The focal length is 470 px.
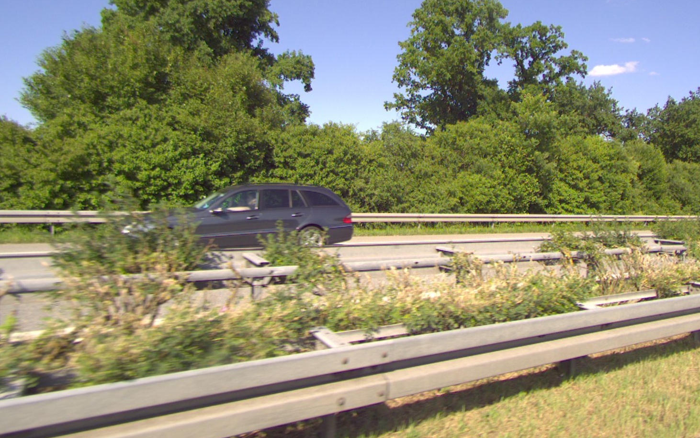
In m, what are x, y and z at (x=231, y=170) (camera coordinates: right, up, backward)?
(-4.21, 1.65, -17.02)

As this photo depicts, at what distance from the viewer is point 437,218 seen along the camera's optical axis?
1171 cm

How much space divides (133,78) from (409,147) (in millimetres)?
11562

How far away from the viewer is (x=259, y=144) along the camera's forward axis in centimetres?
1818

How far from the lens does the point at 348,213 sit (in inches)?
412

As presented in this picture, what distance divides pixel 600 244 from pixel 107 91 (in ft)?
57.4

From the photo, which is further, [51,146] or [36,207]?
[51,146]

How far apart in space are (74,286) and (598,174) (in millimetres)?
29971

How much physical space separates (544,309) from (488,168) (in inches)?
822

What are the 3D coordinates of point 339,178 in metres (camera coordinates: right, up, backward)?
(-0.38, 1.53, -18.80)

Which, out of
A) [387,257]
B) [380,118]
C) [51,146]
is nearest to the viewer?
[387,257]

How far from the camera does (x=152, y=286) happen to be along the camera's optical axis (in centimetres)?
271

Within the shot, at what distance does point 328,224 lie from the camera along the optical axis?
33.6 ft

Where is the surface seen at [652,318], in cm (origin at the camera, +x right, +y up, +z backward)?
(230, -72, -347)

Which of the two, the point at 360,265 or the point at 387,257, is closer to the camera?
the point at 360,265

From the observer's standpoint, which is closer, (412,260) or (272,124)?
(412,260)

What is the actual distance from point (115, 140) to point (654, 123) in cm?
6132

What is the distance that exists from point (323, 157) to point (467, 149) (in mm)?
9804

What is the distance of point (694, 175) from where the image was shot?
35.3 metres

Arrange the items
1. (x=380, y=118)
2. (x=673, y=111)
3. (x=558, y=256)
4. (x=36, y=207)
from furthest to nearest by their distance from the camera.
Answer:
(x=673, y=111) > (x=380, y=118) > (x=36, y=207) > (x=558, y=256)

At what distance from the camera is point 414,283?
3.51 m

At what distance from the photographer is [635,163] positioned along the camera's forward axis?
30891 mm

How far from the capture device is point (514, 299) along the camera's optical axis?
9.82 ft
